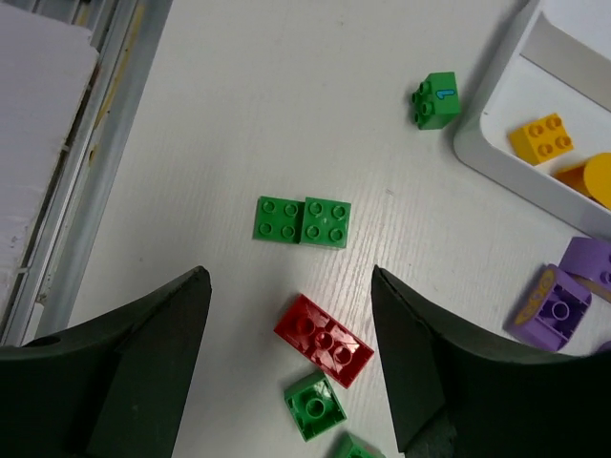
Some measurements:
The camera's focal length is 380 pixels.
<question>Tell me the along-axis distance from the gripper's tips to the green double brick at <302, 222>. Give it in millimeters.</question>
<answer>96 mm.</answer>
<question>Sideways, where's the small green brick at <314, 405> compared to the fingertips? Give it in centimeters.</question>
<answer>1.2 cm to the right.</answer>
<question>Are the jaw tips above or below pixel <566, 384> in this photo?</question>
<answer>Above.</answer>
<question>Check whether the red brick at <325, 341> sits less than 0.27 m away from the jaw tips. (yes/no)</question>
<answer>Yes.</answer>
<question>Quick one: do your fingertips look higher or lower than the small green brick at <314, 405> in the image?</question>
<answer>Higher.</answer>
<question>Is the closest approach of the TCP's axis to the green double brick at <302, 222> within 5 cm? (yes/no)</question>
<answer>No.</answer>
